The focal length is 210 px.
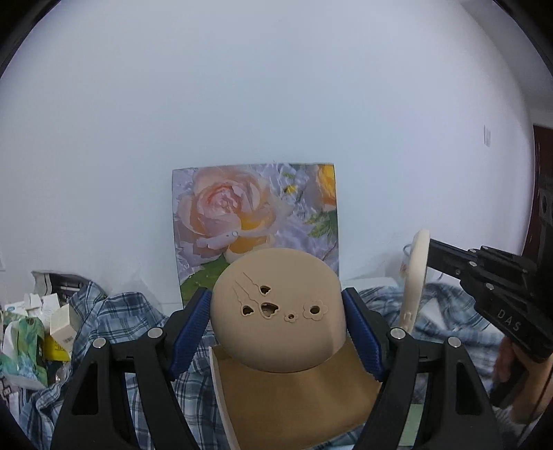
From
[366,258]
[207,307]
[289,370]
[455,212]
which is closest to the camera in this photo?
[289,370]

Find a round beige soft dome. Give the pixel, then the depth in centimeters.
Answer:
[276, 276], 12.0 centimeters

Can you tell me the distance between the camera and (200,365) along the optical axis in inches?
10.41

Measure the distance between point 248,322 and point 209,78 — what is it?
1.373 feet

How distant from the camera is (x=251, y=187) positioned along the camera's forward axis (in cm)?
35.8

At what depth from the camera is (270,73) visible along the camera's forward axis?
33.6cm

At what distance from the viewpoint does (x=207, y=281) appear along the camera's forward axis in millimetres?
352

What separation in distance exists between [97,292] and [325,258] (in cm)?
46.8

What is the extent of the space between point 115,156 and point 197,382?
42.7cm

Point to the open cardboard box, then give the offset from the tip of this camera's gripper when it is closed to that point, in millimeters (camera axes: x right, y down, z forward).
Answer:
[294,398], offset (25, 192, 98)

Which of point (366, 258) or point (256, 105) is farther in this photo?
point (366, 258)

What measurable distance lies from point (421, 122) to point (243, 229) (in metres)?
0.59

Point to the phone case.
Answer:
[417, 276]

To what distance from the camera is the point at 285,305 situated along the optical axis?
4.20 inches

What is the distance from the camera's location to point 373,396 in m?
0.21

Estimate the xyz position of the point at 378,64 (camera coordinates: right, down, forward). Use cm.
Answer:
(26.8, -44.3, 37.3)

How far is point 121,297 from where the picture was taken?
30.3 centimetres

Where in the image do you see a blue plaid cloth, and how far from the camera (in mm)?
(114,318), 264 mm

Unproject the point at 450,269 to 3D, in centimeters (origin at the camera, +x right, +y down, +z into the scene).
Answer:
(12.8, 2.6, 11.6)

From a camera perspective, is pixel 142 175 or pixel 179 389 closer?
pixel 179 389

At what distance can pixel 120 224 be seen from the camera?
353mm
